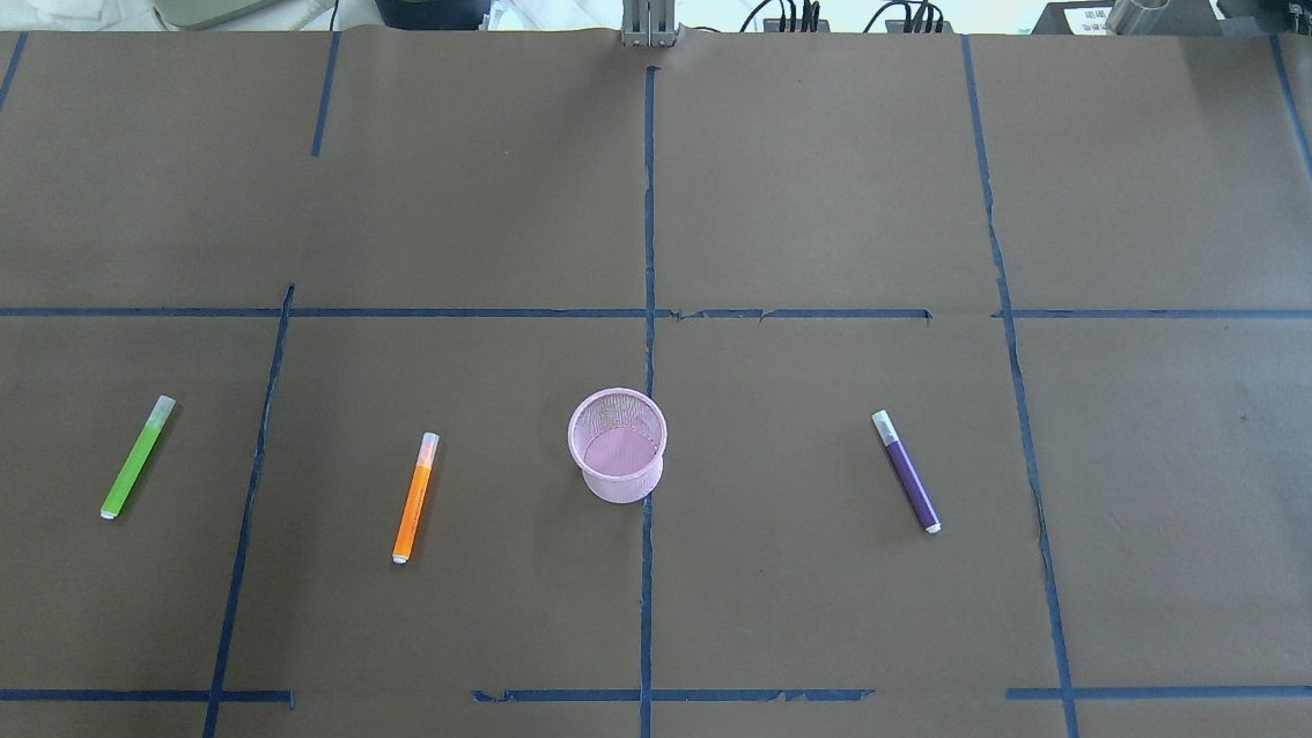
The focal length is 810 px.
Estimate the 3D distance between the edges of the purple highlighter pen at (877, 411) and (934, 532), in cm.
13.6
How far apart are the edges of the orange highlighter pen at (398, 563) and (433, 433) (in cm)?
13.6
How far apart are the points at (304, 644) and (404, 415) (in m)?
0.243
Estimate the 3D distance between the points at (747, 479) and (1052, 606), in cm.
31.9
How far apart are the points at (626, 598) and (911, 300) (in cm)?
45.2
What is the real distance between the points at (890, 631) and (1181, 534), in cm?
31.9
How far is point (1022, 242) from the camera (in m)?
0.933
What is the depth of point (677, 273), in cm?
91.4
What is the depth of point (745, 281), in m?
0.911
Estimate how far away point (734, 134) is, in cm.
98.4
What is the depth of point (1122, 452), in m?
0.849
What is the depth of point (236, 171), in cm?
96.3
